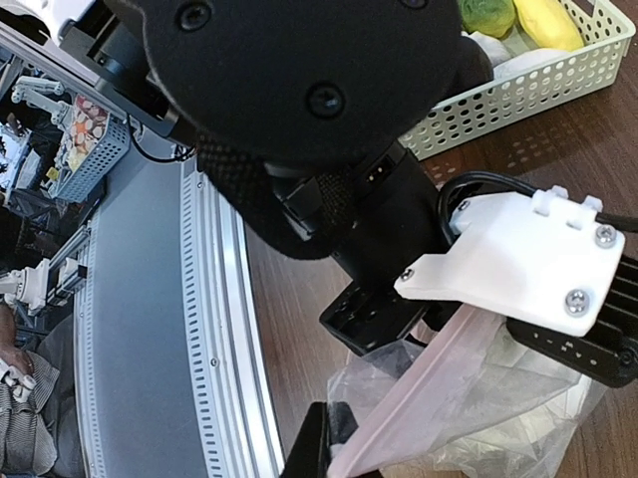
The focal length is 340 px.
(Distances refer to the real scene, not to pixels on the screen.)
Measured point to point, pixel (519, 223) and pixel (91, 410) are 0.79 m apart.
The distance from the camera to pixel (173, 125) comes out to 0.12 m.
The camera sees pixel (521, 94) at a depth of 0.26 m.
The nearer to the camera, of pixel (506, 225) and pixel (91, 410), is pixel (506, 225).
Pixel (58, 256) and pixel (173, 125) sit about 0.96 m from each other.
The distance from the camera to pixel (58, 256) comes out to 0.76 m.
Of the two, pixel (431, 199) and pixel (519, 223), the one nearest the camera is pixel (519, 223).
